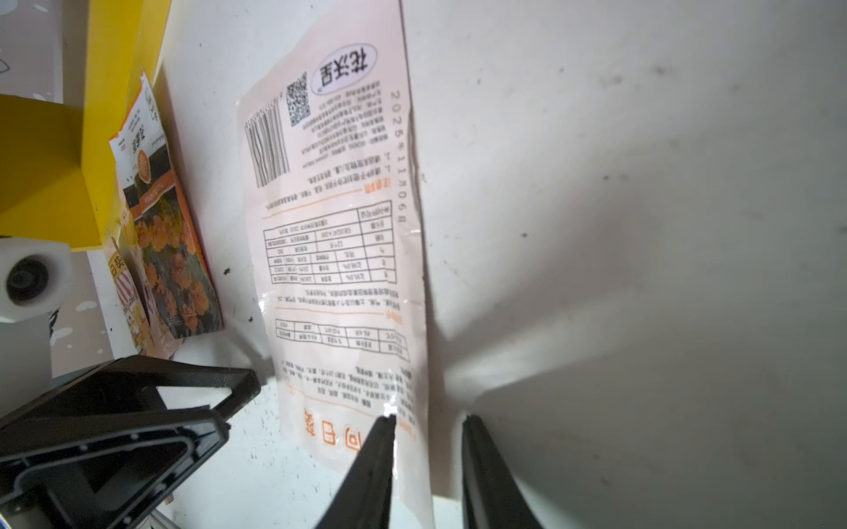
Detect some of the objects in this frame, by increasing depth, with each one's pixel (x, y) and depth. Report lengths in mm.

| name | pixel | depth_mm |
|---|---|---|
| white seed packet | [333, 221] | 119 |
| orange flower seed packet | [170, 258] | 240 |

